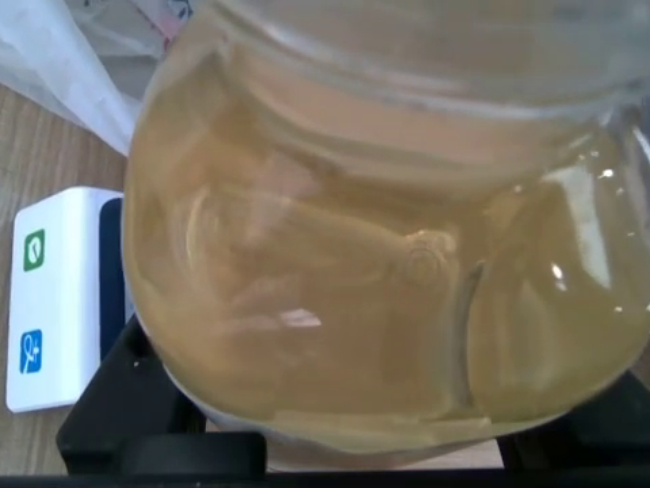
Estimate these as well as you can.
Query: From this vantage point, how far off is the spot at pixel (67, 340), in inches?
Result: Maybe 6.9 inches.
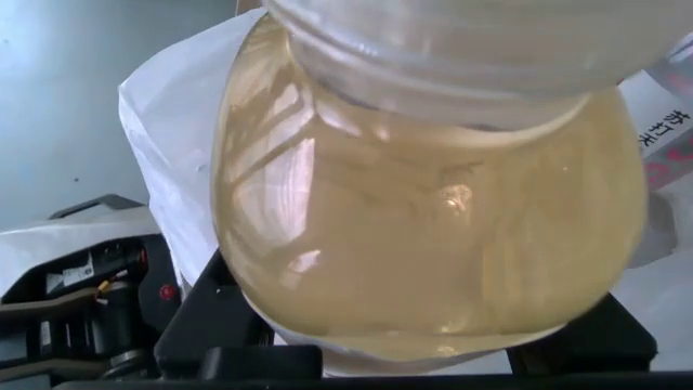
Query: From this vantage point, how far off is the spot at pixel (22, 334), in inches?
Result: Maybe 23.5 inches.
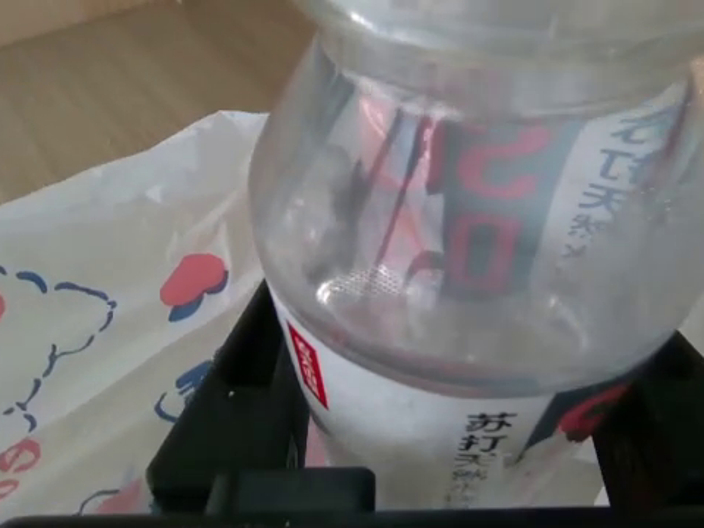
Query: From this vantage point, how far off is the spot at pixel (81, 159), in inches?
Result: Maybe 13.8 inches.
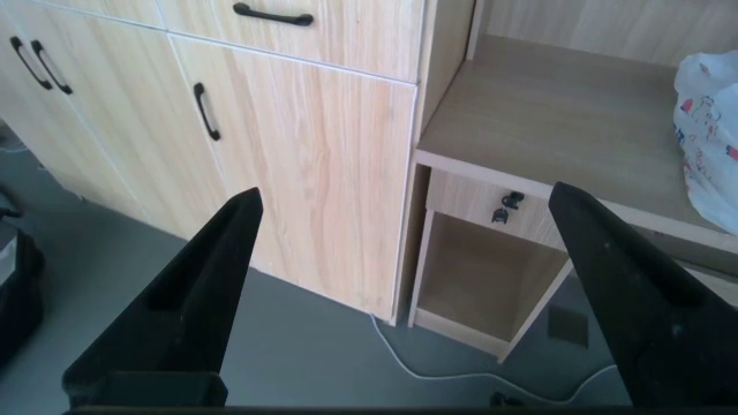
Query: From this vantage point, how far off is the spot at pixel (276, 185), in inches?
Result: Maybe 33.7 inches.
